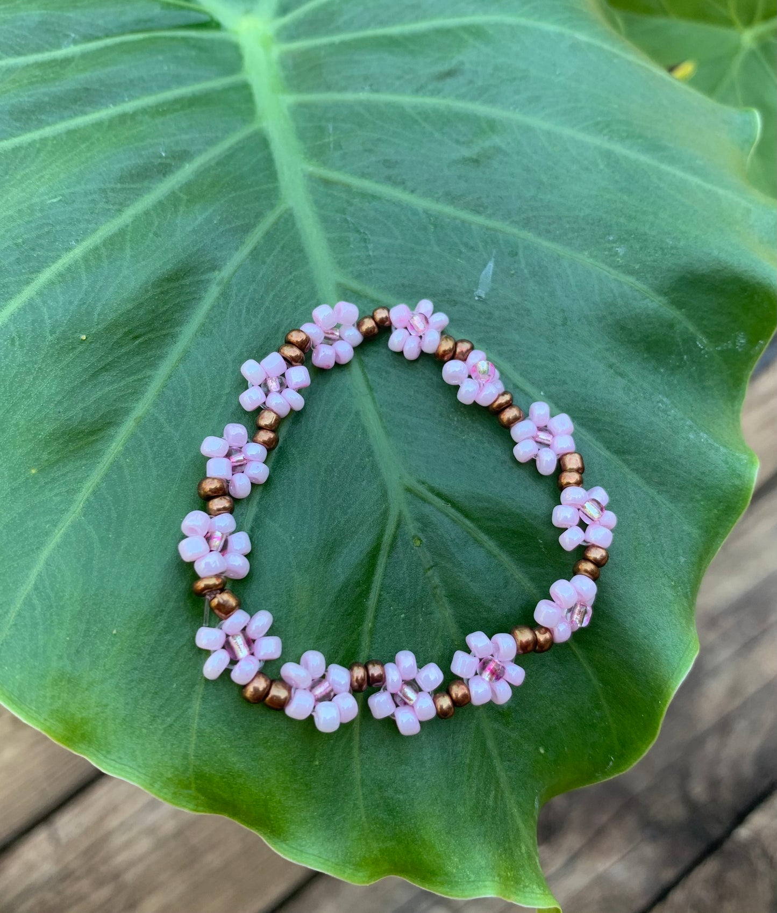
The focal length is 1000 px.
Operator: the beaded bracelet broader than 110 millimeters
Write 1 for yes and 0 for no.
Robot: 0
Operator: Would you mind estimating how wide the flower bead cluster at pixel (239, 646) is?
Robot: 12 millimeters
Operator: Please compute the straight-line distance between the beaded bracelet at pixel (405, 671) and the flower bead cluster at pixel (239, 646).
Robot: 26 millimeters
